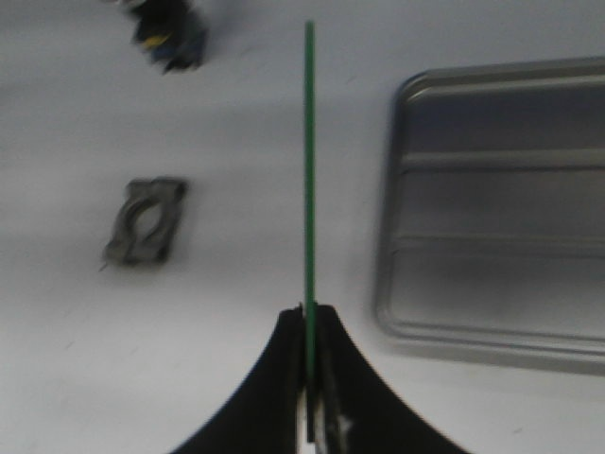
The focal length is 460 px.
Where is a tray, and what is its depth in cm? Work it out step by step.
Position in the image: (501, 209)
Endpoints: (488, 65), (488, 362)
Span in the image = 362 - 65 = 297 px
Actual span: about 15.9 cm
Distance from the camera = focal length * actual span / span in the image = 460 * 15.9 / 297 = 24.6 cm
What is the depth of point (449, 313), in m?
0.232
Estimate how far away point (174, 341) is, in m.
0.275
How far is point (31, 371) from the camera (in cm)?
29.8
